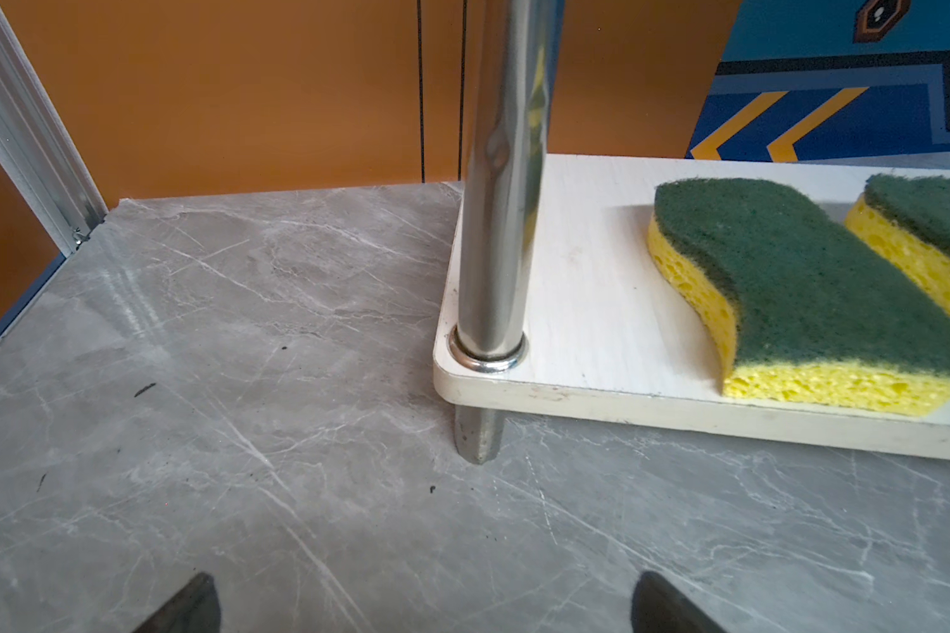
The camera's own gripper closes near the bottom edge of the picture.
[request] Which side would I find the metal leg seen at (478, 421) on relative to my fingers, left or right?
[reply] right
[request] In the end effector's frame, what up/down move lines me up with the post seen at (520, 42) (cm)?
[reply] up: 10.4 centimetres
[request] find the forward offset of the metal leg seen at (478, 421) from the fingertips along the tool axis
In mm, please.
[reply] 92 millimetres
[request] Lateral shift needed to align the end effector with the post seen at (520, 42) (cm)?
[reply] right: 2.2 centimetres
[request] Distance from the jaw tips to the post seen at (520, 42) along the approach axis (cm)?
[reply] 5.2 centimetres
